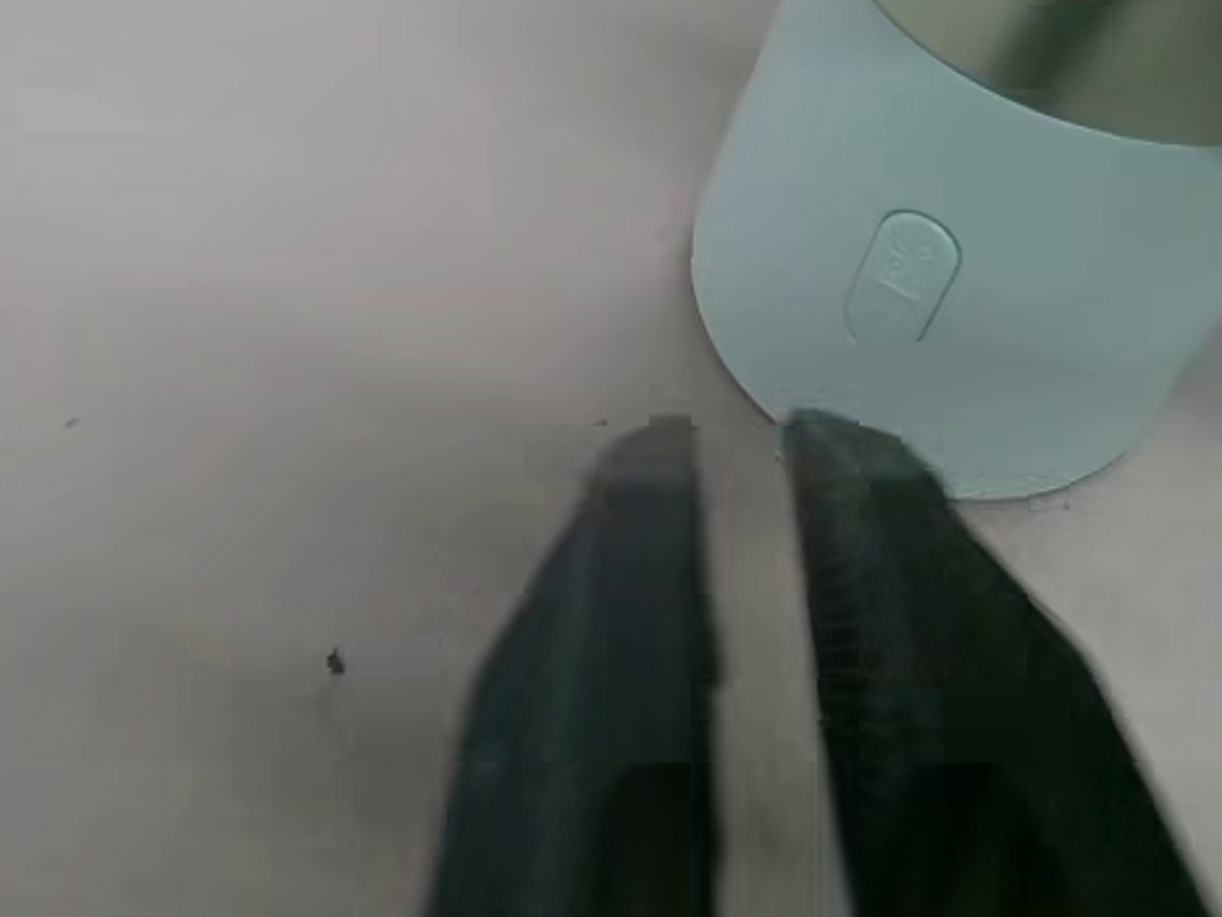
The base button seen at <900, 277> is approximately 1 cm in width.
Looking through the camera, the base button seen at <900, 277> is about 12 cm away.
